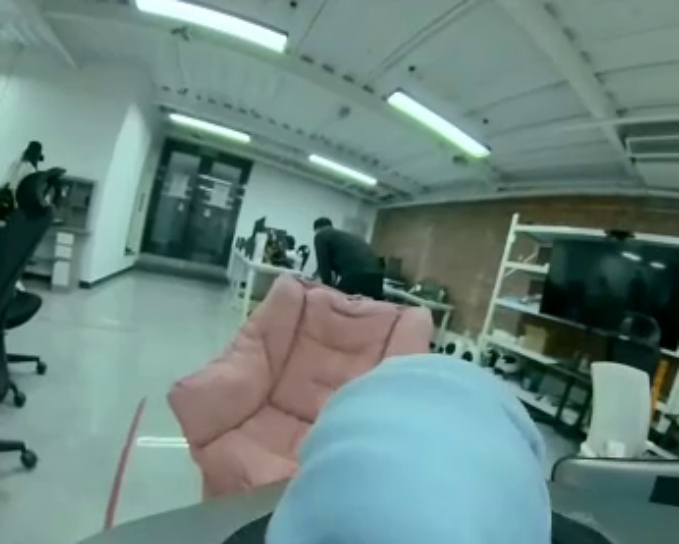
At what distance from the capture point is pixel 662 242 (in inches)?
54.84

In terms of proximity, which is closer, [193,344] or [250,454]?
[250,454]

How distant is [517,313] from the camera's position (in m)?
3.121

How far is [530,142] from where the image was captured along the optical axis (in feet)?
9.429

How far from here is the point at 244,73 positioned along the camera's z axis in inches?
134.67

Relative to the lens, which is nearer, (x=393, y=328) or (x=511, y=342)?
(x=393, y=328)

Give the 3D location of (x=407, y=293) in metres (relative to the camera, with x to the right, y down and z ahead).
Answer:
(1.079, 0.336, 4.681)

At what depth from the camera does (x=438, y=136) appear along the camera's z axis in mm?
3454

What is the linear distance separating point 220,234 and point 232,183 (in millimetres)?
1001

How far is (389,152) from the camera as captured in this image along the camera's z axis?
4.752m

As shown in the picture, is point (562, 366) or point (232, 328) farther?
point (232, 328)

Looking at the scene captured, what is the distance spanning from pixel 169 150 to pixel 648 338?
724.2 cm

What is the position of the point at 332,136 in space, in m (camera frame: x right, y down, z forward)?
(-0.159, -2.186, 4.756)

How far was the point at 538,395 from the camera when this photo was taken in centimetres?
221.7

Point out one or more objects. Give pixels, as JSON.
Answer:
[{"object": "light blue cloth", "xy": [407, 509]}]

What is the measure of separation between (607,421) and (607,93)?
2520 millimetres

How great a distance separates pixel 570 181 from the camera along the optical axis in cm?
297.3

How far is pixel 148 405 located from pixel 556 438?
2.868 m
